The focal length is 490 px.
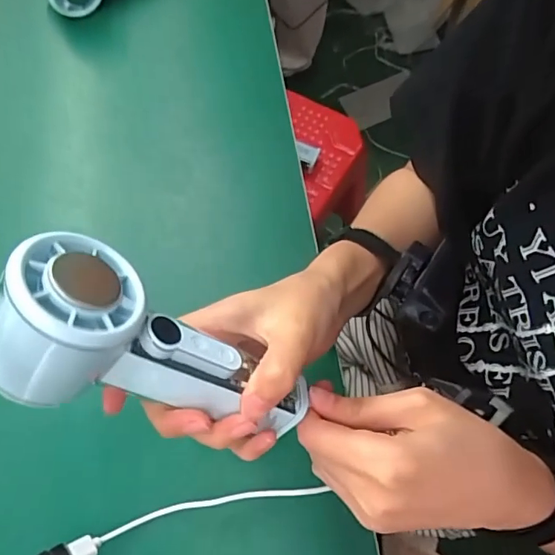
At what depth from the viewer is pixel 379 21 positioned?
5.029 feet

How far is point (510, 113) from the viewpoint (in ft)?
0.94

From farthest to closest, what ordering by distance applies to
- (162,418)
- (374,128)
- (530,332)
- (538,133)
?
(374,128)
(530,332)
(538,133)
(162,418)

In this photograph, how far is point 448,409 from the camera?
0.798 ft

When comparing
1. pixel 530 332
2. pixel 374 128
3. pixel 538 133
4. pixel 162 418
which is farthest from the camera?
pixel 374 128

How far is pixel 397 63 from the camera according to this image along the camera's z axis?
1.49 m

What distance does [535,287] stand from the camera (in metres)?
0.31

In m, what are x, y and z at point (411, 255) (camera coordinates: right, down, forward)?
(0.084, -0.014, 0.320)

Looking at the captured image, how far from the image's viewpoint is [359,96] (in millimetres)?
1436

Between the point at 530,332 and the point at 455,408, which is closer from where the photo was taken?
the point at 455,408

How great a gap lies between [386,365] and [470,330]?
0.10 meters

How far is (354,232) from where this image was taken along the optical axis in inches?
13.64

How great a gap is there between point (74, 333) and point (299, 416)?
0.402 feet

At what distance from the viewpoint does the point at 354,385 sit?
0.55 metres

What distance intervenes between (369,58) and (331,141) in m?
0.81

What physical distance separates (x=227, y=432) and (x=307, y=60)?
4.331 ft

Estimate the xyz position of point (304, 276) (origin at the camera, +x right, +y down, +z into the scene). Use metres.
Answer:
(0.014, -0.001, 0.276)

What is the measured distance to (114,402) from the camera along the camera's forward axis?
0.23 m

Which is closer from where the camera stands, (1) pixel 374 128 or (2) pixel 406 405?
(2) pixel 406 405

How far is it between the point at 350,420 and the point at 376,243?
136 mm

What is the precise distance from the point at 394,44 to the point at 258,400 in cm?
151.6

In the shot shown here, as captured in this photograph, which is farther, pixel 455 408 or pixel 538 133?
pixel 538 133

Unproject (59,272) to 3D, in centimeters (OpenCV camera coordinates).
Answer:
(-9.0, -0.2, 19.7)
